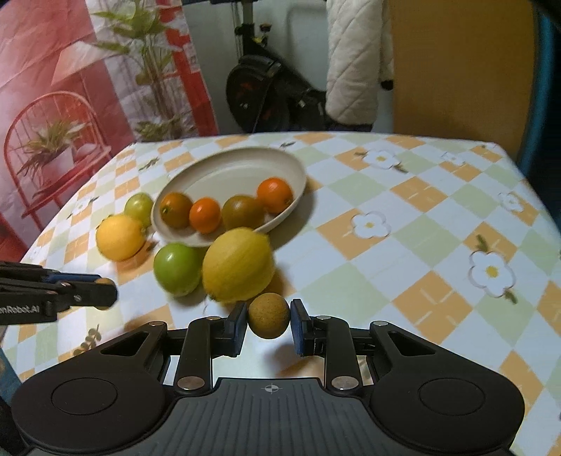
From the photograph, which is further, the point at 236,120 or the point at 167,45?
the point at 236,120

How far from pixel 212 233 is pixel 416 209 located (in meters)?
0.235

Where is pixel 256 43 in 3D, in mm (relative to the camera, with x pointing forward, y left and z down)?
(946, 57, -933)

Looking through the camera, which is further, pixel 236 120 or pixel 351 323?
pixel 236 120

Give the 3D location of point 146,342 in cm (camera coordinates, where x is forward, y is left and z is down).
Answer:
(7.5, 4.0, 3.2)

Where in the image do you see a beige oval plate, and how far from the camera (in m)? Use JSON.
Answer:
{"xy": [224, 172], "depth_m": 0.371}

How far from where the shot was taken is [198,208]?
27.5cm

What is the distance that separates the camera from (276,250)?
0.862 feet

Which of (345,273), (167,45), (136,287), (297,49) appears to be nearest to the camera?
(345,273)

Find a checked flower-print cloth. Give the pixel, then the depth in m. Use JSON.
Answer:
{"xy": [403, 218], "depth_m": 0.256}

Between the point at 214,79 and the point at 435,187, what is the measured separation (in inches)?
57.31

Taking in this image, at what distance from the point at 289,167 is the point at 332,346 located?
287mm

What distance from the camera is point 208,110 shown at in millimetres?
1089

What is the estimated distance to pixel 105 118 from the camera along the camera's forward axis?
0.790 m

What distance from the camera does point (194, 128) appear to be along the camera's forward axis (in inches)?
42.98

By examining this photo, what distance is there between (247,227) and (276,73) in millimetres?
1068

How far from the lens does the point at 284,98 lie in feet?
3.550

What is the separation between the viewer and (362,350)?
86mm

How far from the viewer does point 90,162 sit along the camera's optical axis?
0.831m
